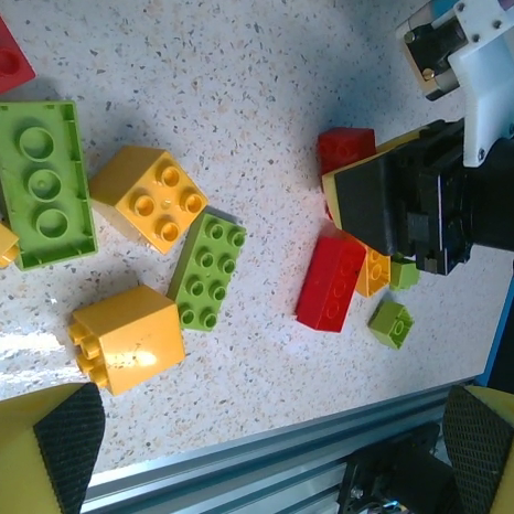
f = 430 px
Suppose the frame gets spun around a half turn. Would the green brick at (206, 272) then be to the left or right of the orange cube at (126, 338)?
left
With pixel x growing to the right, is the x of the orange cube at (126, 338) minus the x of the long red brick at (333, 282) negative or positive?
negative
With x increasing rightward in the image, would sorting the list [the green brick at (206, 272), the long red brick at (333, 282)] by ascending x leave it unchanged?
yes
